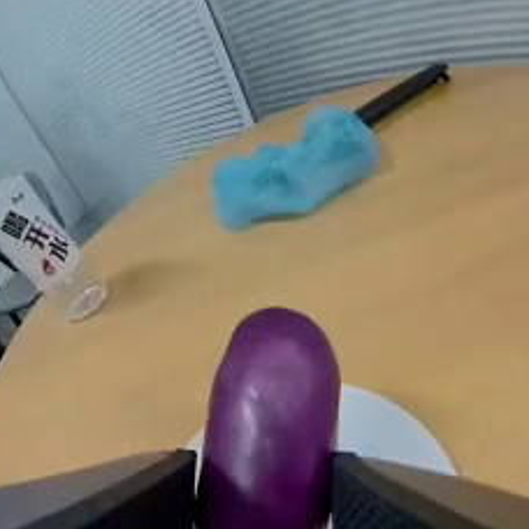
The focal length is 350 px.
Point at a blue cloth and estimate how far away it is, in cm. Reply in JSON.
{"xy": [286, 179], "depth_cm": 36.5}
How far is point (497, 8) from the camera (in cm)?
47.1
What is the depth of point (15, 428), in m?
0.28
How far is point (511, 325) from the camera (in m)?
0.18
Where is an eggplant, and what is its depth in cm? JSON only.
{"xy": [277, 386], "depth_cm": 10.2}
